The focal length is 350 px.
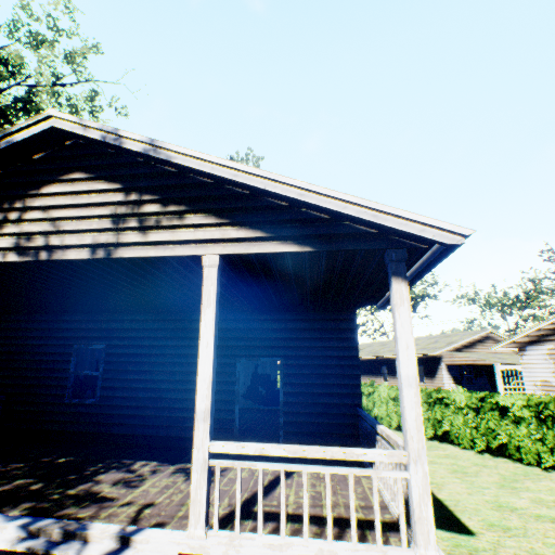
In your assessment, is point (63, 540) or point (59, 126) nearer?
point (63, 540)

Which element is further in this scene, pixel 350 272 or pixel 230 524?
pixel 350 272

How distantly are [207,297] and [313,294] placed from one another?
3.17 metres

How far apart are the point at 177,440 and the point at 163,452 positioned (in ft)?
2.47

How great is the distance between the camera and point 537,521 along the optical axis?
25.6ft

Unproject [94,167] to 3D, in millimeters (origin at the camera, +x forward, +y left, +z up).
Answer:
(5440, 3005, 1807)

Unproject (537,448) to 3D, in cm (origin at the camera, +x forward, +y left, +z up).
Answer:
(1226, -851, -562)

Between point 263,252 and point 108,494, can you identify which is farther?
point 108,494

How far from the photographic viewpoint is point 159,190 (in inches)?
205

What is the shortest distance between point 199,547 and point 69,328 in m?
8.30

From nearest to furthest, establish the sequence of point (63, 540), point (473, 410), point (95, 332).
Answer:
point (63, 540) → point (95, 332) → point (473, 410)

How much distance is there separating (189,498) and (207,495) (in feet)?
5.35

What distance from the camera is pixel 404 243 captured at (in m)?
4.67

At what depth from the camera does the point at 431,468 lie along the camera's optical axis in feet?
38.3

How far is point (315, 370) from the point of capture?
917 centimetres

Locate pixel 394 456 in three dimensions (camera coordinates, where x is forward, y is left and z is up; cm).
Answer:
(411, -131, -204)

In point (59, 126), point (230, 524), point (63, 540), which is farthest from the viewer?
point (59, 126)

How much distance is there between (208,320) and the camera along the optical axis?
464 centimetres

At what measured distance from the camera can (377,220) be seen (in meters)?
4.23

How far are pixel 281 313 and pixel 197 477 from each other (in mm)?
5733

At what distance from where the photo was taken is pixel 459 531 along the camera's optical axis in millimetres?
7138

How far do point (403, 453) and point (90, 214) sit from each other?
213 inches

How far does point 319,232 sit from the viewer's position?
4811 millimetres
